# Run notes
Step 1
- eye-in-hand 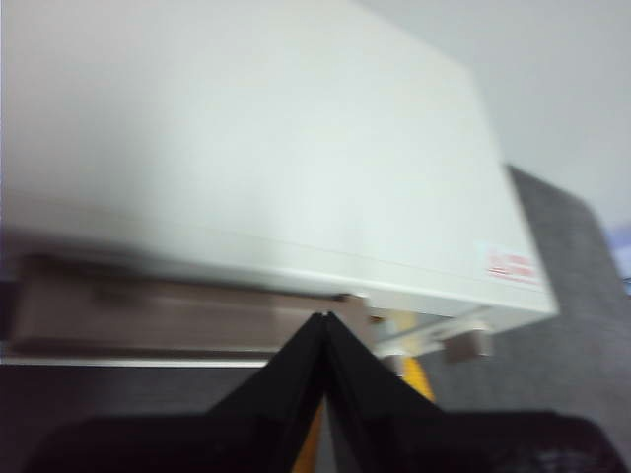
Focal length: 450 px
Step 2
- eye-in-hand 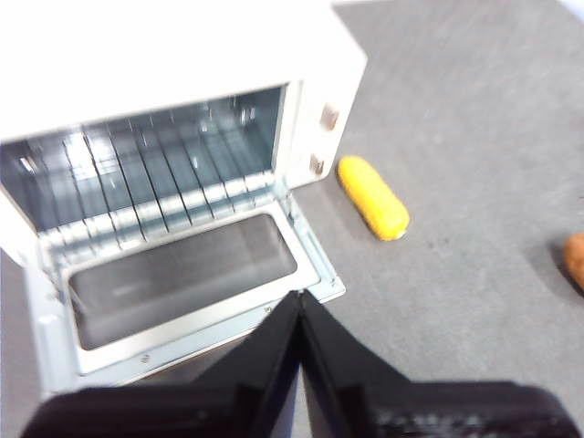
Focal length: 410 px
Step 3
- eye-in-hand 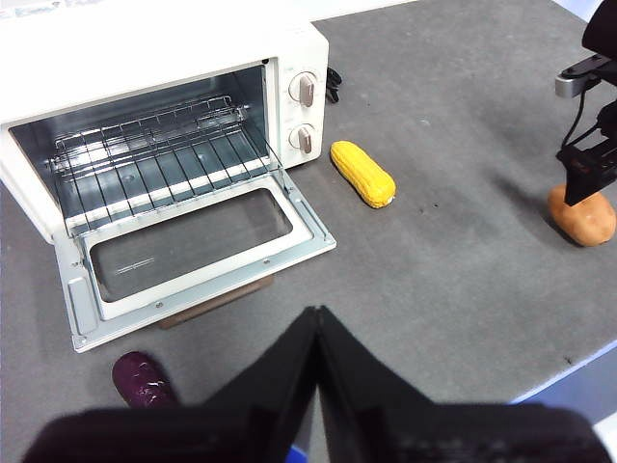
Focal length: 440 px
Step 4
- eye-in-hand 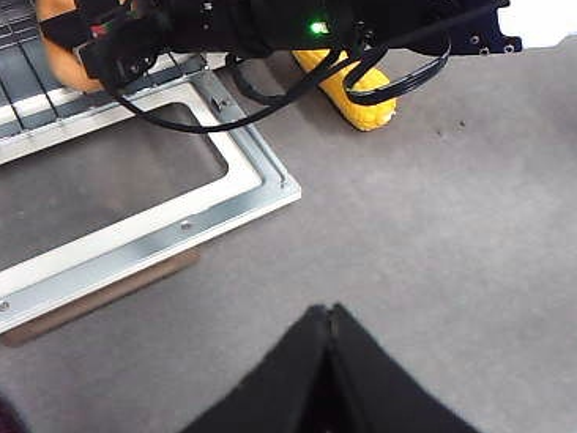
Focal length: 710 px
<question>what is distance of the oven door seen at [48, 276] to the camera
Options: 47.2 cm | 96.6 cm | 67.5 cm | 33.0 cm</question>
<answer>47.2 cm</answer>
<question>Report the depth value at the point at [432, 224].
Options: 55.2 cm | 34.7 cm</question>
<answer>55.2 cm</answer>
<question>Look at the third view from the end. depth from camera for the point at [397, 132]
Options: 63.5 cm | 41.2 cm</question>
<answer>63.5 cm</answer>
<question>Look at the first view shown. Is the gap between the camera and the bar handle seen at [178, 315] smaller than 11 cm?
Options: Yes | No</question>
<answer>No</answer>
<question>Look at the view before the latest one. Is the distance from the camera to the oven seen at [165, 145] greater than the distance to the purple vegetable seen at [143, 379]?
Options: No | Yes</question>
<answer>Yes</answer>
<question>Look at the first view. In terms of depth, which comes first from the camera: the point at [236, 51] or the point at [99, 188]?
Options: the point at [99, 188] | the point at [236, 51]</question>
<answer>the point at [99, 188]</answer>
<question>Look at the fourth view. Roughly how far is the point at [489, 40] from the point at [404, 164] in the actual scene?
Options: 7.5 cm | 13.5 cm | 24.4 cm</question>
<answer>24.4 cm</answer>
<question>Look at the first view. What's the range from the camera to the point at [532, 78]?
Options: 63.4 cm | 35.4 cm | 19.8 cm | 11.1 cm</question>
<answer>63.4 cm</answer>
